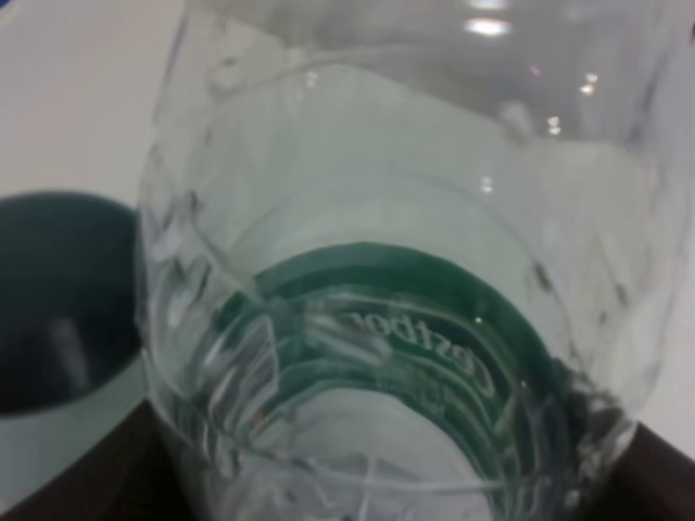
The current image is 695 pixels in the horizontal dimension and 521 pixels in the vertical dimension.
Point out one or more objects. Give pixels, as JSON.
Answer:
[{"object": "bottle", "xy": [403, 271]}]

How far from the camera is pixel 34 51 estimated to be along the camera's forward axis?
0.426m

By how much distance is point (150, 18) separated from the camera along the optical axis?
47.5cm

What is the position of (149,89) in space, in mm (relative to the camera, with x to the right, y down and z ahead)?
(-127, -109, 422)

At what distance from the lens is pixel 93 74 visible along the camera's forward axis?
423 millimetres

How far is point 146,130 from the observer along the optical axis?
1.296 feet

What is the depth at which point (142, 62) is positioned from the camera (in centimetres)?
43.9

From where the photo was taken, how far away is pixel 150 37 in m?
0.459

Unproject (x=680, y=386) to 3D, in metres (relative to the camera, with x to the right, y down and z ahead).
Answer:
(0.155, 0.059, 0.314)

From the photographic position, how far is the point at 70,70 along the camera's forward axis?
1.380 ft

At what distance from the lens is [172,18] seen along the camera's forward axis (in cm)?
47.9

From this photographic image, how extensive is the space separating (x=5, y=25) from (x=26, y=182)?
155mm
